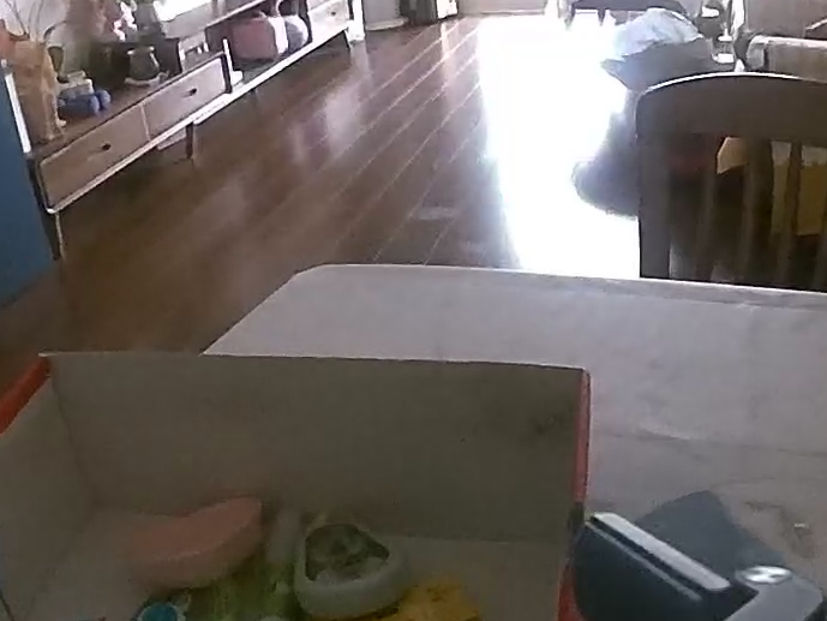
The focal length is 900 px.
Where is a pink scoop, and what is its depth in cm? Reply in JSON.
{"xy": [177, 551], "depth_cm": 42.0}
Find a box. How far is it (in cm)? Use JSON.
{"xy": [463, 465], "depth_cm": 41.9}
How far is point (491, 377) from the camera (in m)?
0.393
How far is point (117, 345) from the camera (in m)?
2.277
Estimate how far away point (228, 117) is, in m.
3.821
